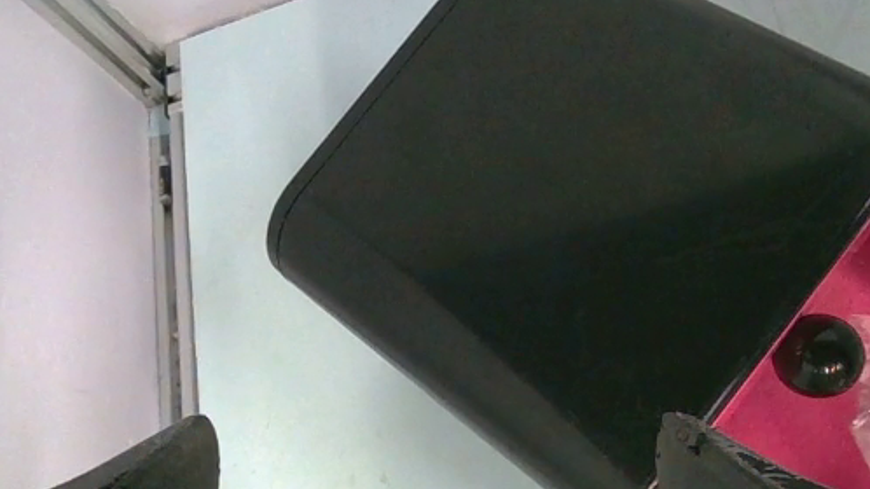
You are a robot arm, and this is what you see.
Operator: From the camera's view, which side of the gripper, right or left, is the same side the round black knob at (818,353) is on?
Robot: right
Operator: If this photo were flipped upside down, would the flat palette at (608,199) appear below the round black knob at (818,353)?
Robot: yes
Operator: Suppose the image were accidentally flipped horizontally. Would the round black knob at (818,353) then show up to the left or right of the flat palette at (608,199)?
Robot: left
